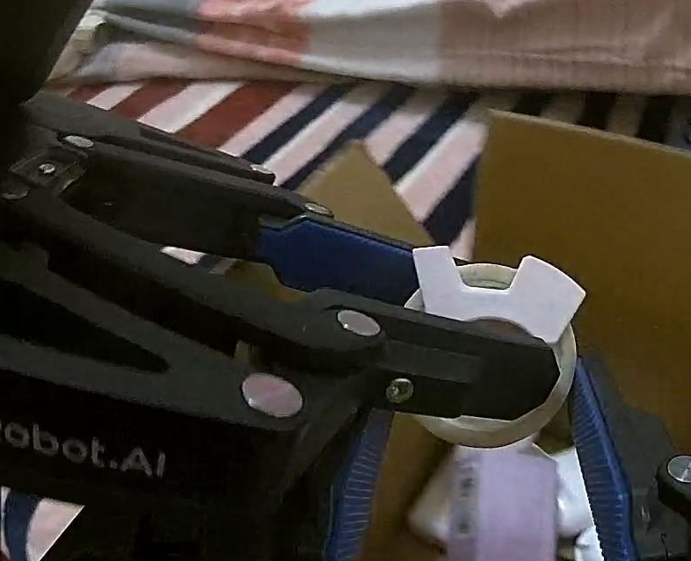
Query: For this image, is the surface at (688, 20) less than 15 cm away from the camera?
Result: nope
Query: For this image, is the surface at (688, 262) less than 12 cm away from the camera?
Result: nope
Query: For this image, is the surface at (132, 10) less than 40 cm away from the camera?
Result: nope
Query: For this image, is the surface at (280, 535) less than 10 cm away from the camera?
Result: yep
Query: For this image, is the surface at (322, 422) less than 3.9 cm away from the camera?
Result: nope
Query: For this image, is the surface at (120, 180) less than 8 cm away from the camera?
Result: nope
